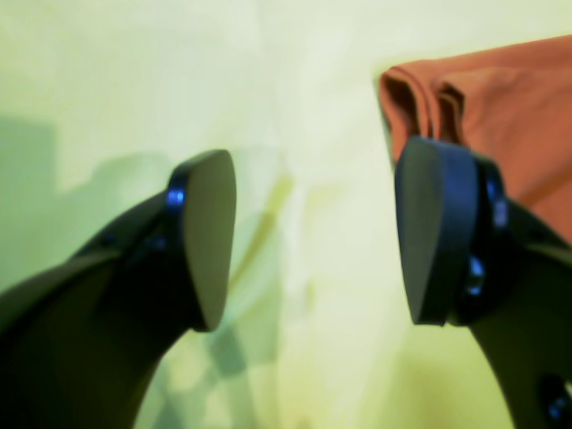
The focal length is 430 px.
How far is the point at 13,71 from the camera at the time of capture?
16.5 cm

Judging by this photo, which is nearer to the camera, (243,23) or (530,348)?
(530,348)

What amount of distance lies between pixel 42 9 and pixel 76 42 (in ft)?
0.05

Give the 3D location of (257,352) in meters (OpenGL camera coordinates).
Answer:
(-0.012, -0.060, -0.190)

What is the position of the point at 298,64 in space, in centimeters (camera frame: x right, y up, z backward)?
(0.6, 7.2, -20.3)

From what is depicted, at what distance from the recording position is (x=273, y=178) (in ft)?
0.64

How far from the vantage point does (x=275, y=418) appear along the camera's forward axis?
192mm

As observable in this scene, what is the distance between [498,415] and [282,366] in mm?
130

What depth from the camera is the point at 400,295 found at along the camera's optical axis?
8.43 inches

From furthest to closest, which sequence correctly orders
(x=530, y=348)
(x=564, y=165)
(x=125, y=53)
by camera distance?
(x=564, y=165) → (x=125, y=53) → (x=530, y=348)

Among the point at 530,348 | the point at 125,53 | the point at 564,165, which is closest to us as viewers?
the point at 530,348

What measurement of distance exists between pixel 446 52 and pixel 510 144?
0.217ft

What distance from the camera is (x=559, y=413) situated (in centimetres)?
7.0

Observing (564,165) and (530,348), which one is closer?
(530,348)

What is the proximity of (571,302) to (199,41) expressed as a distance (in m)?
0.17

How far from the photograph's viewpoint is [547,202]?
251mm

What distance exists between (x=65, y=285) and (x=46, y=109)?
0.405ft

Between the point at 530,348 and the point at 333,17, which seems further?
the point at 333,17

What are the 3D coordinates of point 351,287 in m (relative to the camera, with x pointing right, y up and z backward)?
(0.032, -0.035, -0.206)

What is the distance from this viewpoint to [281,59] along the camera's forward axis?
201 mm

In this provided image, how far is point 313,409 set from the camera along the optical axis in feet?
0.65

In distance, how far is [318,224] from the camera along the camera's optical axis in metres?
0.20

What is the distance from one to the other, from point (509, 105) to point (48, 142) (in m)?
0.23
